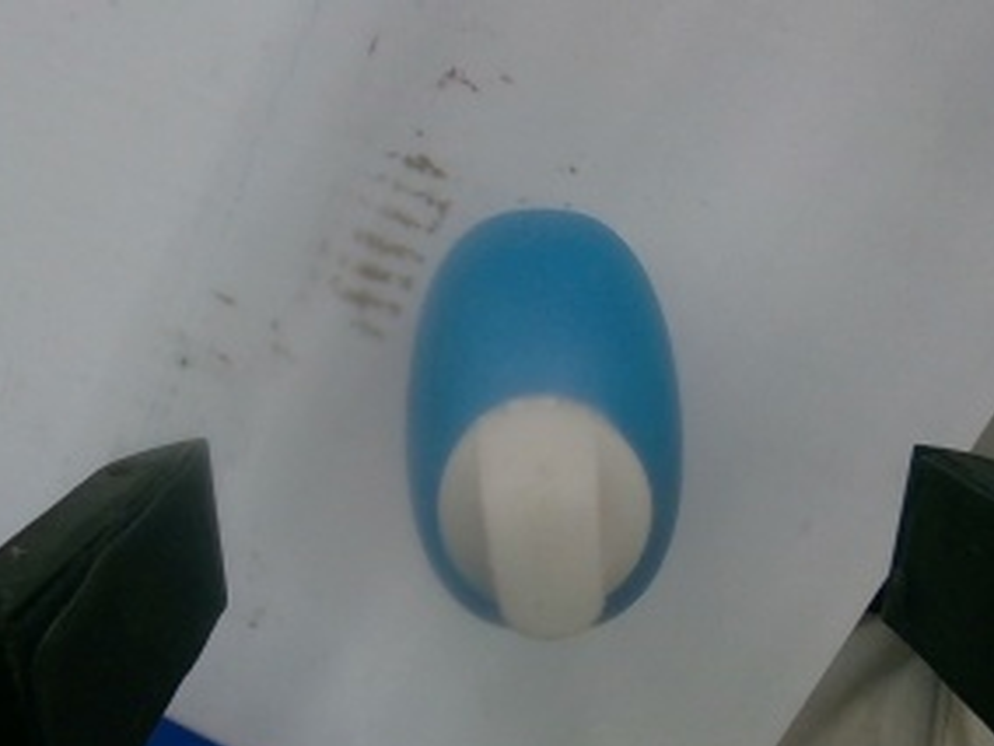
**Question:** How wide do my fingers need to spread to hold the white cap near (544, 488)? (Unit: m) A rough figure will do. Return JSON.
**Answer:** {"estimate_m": 0.03}

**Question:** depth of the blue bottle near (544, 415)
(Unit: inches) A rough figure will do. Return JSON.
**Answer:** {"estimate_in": 5}

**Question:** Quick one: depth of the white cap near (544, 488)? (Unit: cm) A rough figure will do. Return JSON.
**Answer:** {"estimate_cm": 11}

